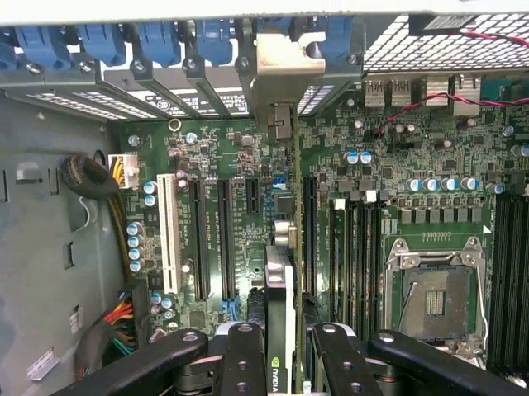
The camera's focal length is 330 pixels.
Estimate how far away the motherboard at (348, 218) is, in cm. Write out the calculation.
Real size ≈ 27.7 cm
Edge pixels: (126, 202), (497, 229)
Size in pixels = √((497 - 126)² + (229 - 202)²) = 372 px
Distance from the camera = focal length × real size / size in pixels = 330 × 27.7 / 372 = 24.6 cm
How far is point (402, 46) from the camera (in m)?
0.153
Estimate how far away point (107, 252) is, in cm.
22.6
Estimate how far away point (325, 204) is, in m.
0.239
